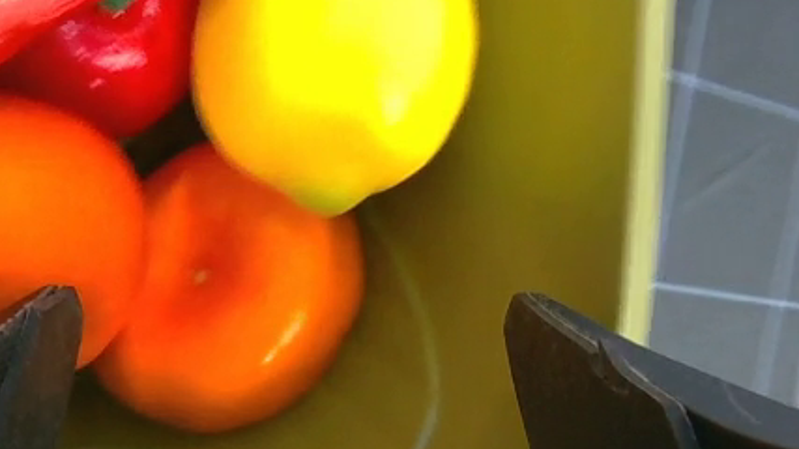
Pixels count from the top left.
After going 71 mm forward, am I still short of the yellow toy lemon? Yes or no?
no

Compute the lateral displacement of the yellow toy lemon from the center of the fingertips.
right: 10 mm

